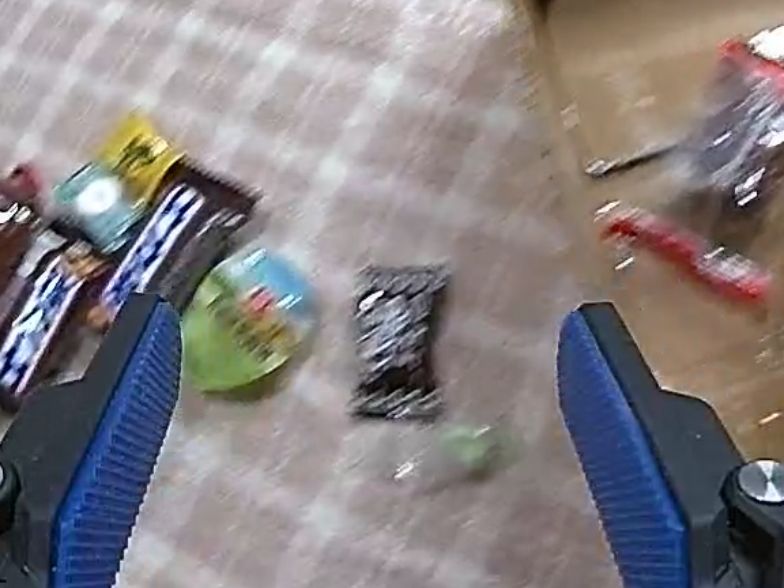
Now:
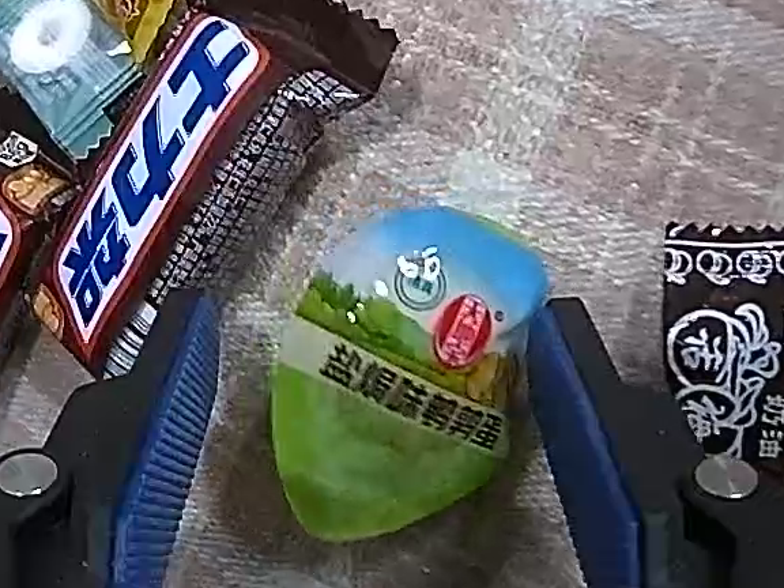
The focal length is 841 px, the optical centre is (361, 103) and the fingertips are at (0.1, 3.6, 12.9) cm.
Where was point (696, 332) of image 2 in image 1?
[370, 310]
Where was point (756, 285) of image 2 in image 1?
[399, 289]
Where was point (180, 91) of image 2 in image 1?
[164, 219]
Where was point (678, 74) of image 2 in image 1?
[379, 206]
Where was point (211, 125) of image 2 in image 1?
[179, 232]
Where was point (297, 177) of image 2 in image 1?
[216, 254]
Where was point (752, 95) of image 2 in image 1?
[410, 215]
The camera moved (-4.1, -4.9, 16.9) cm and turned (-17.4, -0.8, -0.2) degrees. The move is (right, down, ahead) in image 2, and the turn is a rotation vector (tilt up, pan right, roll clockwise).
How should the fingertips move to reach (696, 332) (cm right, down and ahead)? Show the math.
In image 1: (370, 310)
Lens distortion: too large to triangulate
Depth by eye ≈ 11.0 cm
Right of the camera ≈ 4.8 cm
Down from the camera ≈ 3.3 cm
Offset = (right, down, depth) − fingertips = (4.8, 3.3, 11.0) − (0.1, 3.6, 12.9) = (4.7, -0.3, -1.9) cm
Would closing now pinch that exact spot? maybe
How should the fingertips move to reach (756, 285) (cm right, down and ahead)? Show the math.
In image 1: (399, 289)
Lens distortion: too large to triangulate
Depth by eye ≈ 10.9 cm
Right of the camera ≈ 5.6 cm
Down from the camera ≈ 2.6 cm
Offset = (right, down, depth) − fingertips = (5.6, 2.6, 10.9) − (0.1, 3.6, 12.9) = (5.5, -1.0, -2.0) cm
Would closing now pinch that exact spot? no
